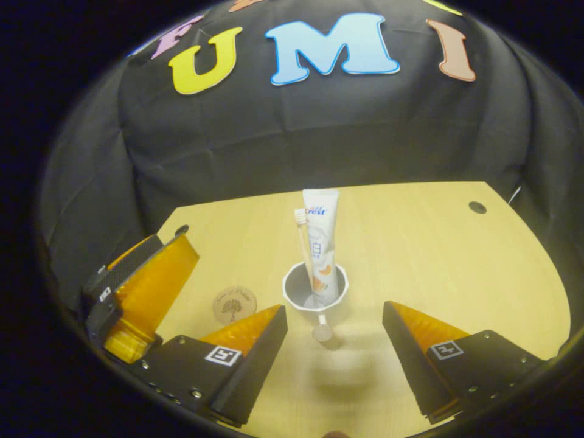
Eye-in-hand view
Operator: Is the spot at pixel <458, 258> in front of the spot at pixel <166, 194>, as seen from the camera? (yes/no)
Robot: yes
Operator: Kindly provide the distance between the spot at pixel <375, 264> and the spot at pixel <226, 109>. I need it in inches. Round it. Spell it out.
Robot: twenty-six inches
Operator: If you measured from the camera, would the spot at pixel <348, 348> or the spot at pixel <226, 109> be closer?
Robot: the spot at pixel <348, 348>
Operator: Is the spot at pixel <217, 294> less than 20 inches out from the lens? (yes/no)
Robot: yes
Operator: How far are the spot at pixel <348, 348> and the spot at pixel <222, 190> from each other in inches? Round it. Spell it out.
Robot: twenty-eight inches
